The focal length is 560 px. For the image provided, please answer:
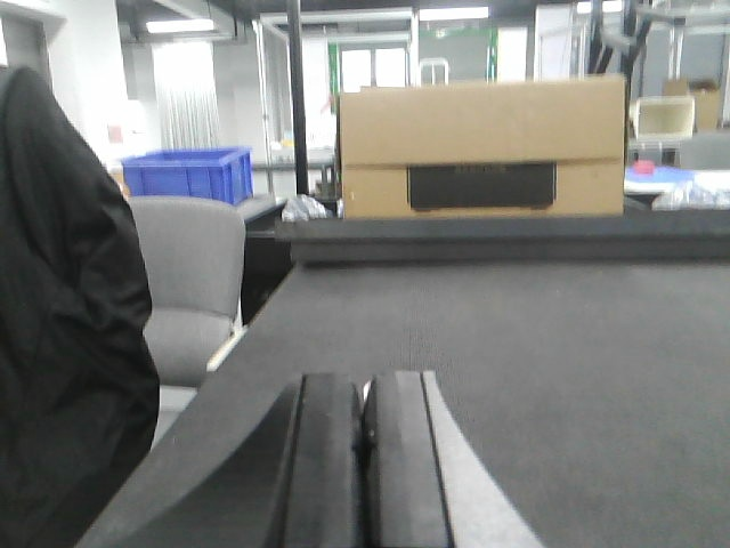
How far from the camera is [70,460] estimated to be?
2.005 ft

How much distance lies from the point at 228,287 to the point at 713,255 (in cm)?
86.7

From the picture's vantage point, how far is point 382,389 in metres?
0.098

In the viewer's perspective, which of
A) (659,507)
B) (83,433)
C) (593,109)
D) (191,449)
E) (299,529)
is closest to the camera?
(299,529)

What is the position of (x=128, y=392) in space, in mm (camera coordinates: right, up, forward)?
(-267, -171, 676)

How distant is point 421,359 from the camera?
576 millimetres

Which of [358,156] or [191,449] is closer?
[191,449]

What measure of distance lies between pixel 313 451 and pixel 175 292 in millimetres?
1161

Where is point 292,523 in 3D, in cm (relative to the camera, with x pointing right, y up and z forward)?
(-0.7, -3.3, 6.8)

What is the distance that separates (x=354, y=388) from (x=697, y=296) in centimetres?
77.6

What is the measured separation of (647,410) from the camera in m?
0.463

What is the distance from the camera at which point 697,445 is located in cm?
41.0

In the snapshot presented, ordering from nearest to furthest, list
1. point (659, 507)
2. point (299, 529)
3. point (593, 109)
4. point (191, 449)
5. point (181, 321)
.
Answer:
point (299, 529) → point (659, 507) → point (191, 449) → point (593, 109) → point (181, 321)

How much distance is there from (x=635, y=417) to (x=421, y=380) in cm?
42.5

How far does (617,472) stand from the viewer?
38.5cm

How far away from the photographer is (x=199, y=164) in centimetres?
155.6

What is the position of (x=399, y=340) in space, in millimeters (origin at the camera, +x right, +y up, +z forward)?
(53, -102, 626)

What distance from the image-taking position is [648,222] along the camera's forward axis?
905mm

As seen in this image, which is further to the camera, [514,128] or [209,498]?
[514,128]

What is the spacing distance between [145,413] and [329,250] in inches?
15.17

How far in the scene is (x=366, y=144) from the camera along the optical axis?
3.037ft

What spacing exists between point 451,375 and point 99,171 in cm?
45.6

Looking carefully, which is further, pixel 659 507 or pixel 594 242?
pixel 594 242
